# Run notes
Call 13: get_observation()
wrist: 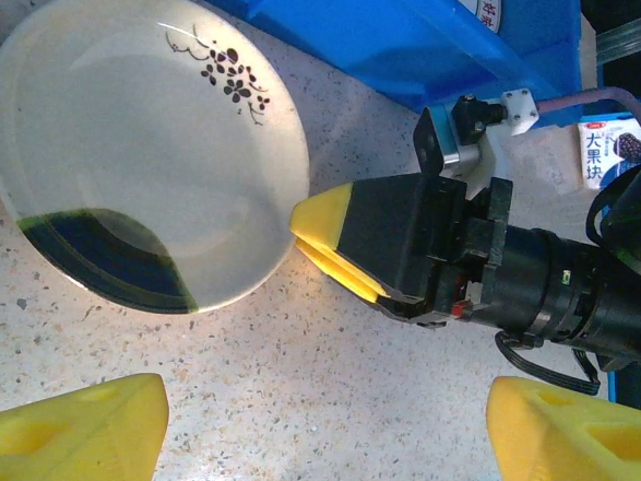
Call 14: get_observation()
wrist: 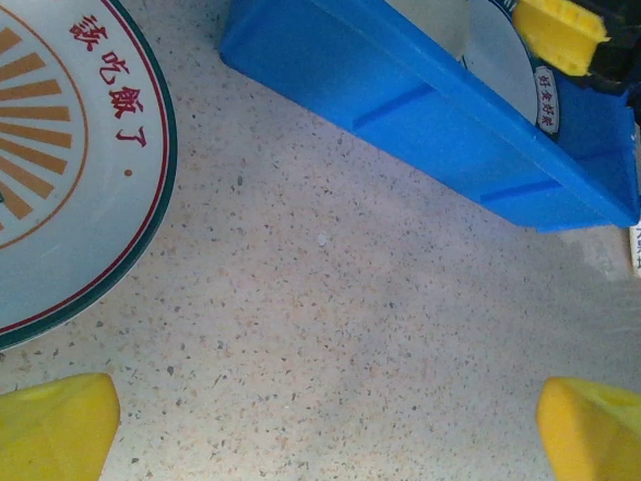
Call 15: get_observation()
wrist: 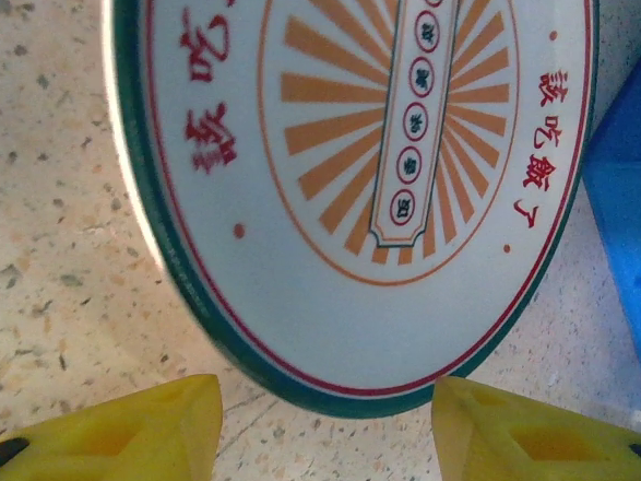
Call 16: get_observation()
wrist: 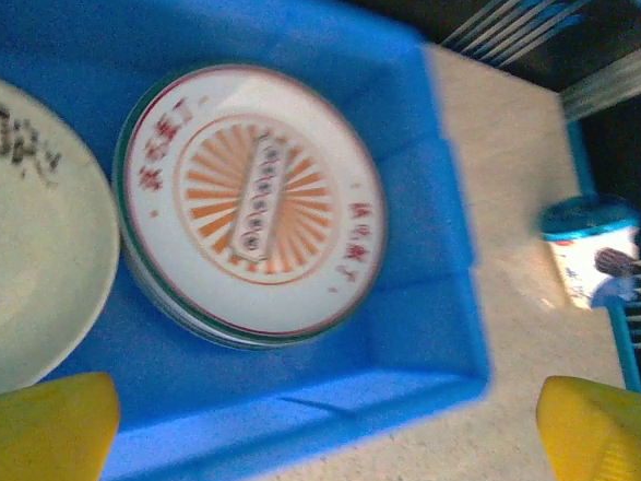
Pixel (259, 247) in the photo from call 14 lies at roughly 23.8 cm from the camera.
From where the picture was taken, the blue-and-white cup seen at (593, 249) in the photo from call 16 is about 44.7 cm away.
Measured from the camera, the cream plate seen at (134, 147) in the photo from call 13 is 20.1 cm away.
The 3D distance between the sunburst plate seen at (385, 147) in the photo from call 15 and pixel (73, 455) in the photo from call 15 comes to 9.9 cm.
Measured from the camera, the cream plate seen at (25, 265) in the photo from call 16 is 19.5 cm away.
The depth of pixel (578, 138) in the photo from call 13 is 60.7 cm.
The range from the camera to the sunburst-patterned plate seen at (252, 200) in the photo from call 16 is 26.3 cm.
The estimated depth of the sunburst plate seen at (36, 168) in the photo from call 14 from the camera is 17.3 cm.
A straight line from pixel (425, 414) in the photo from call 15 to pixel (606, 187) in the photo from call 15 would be 14.5 cm long.
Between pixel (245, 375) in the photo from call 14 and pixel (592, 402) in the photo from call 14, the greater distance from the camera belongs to pixel (245, 375) in the photo from call 14.
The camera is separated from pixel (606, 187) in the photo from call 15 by 21.0 cm.
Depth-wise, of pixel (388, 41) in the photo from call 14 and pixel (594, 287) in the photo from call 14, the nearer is pixel (388, 41) in the photo from call 14.
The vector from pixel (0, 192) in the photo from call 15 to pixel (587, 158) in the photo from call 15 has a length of 23.2 cm.
